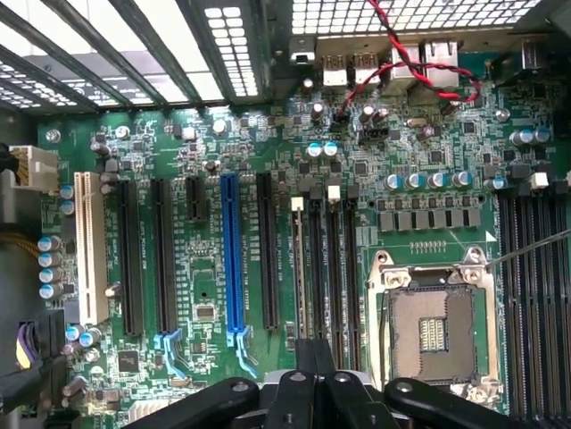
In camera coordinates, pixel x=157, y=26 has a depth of 128 millimeters.
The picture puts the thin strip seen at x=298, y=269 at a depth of 208 millimeters.
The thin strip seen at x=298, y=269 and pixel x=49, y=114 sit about 177 millimeters from each other.
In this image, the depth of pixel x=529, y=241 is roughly 207 millimeters.
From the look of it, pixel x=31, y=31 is 127 millimeters from the camera.
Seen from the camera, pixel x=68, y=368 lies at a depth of 208 millimeters.
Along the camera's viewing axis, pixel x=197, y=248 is 210 millimeters out.
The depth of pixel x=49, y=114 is 210 millimeters.
